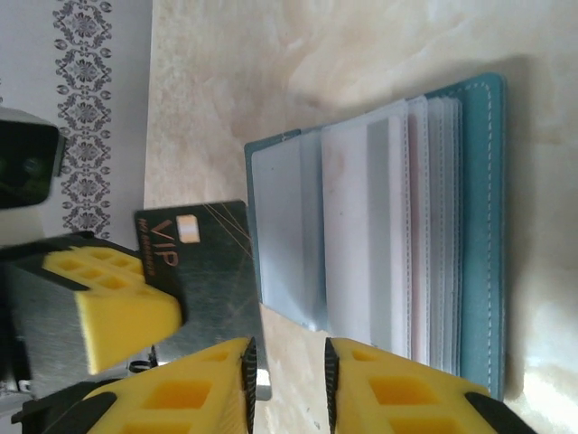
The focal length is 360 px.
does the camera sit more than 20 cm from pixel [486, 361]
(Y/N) N
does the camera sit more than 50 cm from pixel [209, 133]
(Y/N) N
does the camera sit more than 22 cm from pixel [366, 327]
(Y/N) N
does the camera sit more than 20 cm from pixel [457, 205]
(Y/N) N
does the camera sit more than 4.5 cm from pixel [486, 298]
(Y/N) Y
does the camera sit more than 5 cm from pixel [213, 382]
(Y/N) Y
